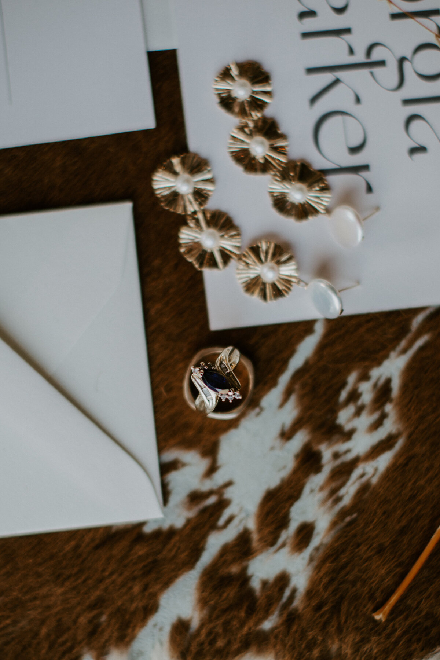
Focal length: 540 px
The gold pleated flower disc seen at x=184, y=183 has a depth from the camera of 18.0 cm.
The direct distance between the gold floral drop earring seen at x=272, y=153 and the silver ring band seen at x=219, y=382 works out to 8.0 cm.
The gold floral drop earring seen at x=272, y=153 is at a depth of 18.3 cm.
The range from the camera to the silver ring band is 16.6 cm.
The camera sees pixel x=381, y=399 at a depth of 18.5 cm.
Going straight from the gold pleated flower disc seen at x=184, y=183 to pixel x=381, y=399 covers 9.9 cm.
